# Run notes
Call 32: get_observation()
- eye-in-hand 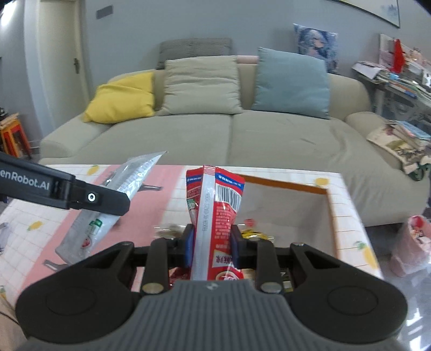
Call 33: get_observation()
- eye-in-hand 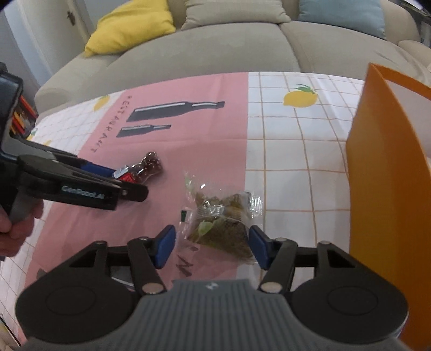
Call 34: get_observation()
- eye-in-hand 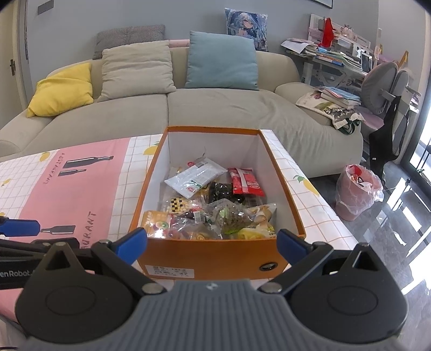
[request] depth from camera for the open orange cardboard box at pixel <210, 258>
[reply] Estimated at 240 mm.
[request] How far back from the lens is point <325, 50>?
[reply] The depth is 1185 mm.
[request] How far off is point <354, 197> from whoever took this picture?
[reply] It's roughly 770 mm from the lens.
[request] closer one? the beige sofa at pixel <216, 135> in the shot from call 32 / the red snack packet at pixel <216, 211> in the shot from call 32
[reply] The red snack packet sits closer.
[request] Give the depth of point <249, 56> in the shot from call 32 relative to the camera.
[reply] About 1149 mm.
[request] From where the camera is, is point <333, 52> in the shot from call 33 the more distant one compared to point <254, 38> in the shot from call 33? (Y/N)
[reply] N
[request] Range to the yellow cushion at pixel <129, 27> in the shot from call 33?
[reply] Its depth is about 644 mm.
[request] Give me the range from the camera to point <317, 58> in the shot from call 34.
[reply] The depth is 1089 mm.
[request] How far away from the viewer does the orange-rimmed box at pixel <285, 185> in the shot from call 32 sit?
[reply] The depth is 358 mm.
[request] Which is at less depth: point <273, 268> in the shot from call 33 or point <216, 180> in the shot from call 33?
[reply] Closer: point <273, 268> in the shot from call 33
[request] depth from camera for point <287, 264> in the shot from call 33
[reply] 70 mm, roughly.
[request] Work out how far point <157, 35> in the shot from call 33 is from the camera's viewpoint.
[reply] About 680 mm from the camera.
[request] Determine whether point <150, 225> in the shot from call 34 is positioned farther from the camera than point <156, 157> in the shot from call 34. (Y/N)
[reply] N
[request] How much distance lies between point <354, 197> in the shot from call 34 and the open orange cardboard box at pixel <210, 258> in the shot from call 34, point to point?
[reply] The distance is about 848 mm.
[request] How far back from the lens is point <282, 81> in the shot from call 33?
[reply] It's roughly 324 mm from the lens.
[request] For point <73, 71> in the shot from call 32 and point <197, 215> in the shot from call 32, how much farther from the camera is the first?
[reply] It's 1964 mm deeper.
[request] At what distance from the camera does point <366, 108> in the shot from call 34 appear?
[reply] It's about 928 mm away.
